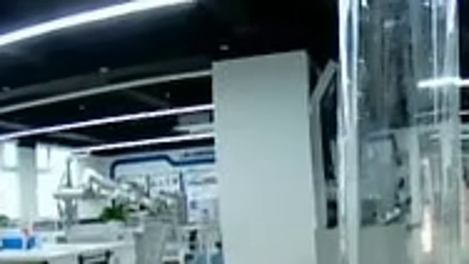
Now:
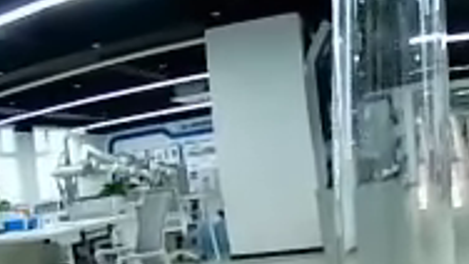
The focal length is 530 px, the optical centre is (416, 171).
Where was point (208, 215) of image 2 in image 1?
[205, 246]
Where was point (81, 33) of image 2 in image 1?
[89, 56]
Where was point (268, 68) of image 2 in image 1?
[273, 104]
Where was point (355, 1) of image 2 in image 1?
moved
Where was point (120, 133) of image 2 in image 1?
[123, 157]
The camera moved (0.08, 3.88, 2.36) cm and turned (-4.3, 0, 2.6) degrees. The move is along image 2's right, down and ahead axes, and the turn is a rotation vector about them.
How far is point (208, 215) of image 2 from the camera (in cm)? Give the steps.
Match in image 1: (205, 246)
Lens distortion: too large to triangulate
Depth ≈ 499.6 cm
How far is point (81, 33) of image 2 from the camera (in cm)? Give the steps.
Match in image 1: (89, 56)
Lens distortion: too large to triangulate
Depth ≈ 444.8 cm
